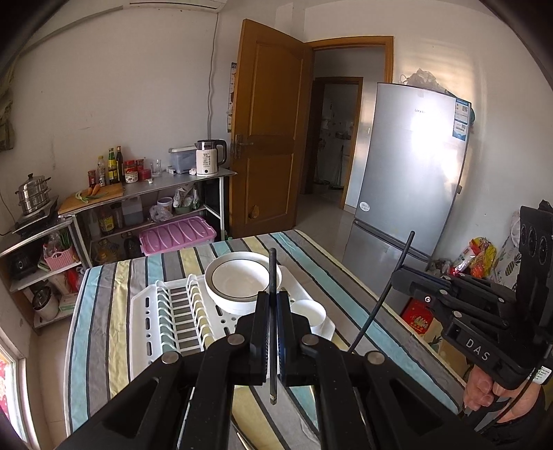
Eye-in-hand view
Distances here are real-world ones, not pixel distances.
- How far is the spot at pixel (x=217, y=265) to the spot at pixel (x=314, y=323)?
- Approx. 9.1 inches.
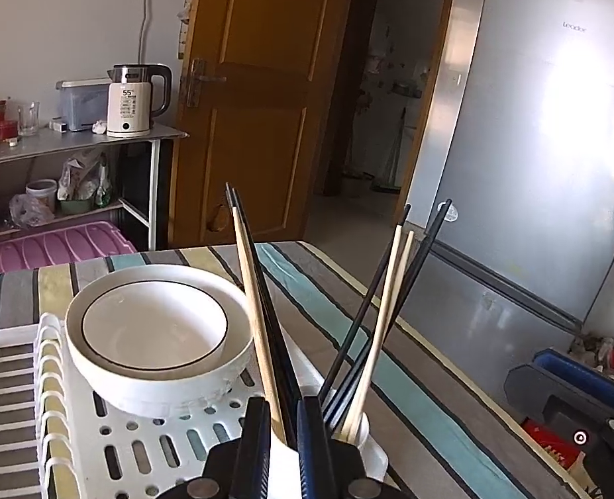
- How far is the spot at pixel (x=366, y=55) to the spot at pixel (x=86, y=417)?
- Approx. 138.0 inches.
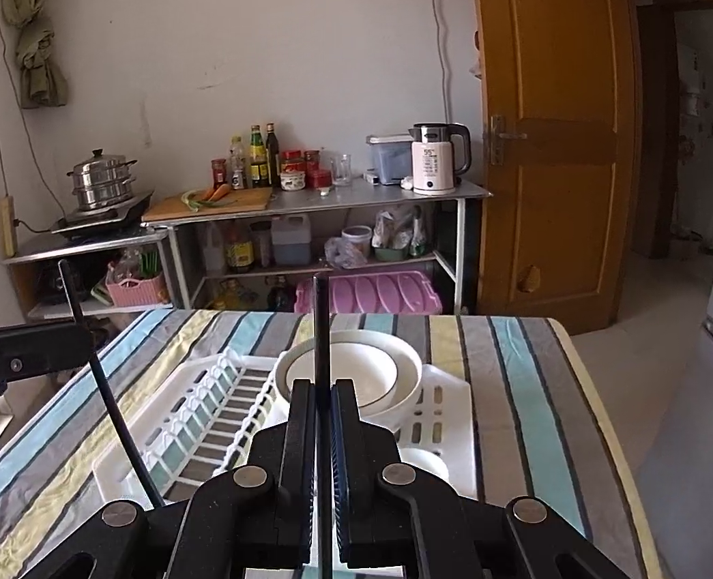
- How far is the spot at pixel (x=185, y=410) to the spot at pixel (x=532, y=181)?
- Approx. 57.6 inches.
